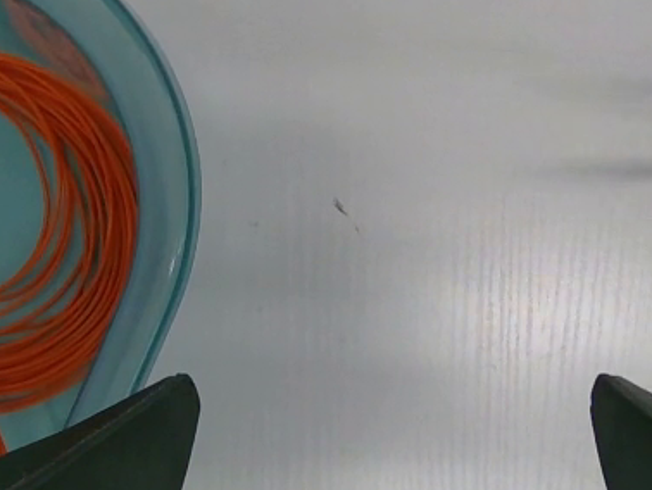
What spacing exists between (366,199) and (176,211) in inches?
3.85

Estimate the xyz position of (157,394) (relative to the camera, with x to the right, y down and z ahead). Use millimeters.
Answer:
(-32, 29, 131)

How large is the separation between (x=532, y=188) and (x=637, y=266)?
5.3 centimetres

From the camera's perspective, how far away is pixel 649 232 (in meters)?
0.260

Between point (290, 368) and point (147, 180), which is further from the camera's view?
point (290, 368)

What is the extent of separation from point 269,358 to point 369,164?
0.085 meters

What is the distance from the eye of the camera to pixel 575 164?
0.860 ft

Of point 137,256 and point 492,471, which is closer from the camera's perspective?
point 137,256

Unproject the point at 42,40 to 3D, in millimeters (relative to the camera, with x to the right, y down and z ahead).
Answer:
(-102, -73, 264)

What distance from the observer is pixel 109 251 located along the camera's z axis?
261 millimetres

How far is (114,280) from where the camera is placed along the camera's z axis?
0.858 ft

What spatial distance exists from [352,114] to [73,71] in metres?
0.103

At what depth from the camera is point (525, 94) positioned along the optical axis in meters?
0.264

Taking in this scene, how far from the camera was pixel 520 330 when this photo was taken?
0.262 metres

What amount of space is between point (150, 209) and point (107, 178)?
0.272 feet

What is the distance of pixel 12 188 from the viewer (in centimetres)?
26.9

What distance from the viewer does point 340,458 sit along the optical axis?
0.870 ft

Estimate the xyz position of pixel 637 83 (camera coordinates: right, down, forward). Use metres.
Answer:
(0.123, -0.064, 0.261)

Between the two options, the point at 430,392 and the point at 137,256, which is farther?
the point at 430,392

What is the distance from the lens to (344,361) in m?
0.266

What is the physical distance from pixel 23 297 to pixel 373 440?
14.4cm
